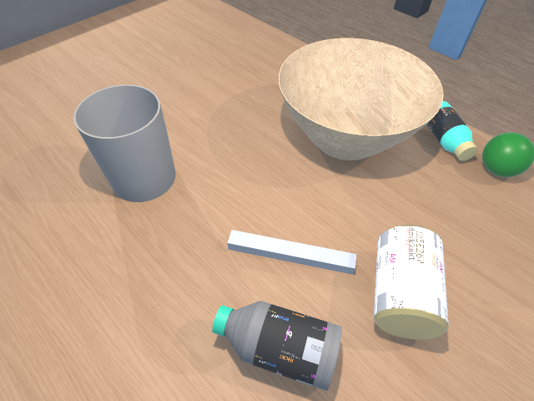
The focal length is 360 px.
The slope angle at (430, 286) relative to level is 17 deg.
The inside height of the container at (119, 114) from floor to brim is 125 mm.
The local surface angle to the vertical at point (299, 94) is 31 deg.
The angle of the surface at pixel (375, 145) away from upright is 26 deg.
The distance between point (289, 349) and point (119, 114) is 389 mm.
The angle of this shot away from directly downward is 38 deg.
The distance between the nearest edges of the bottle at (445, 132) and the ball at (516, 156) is 7 mm.
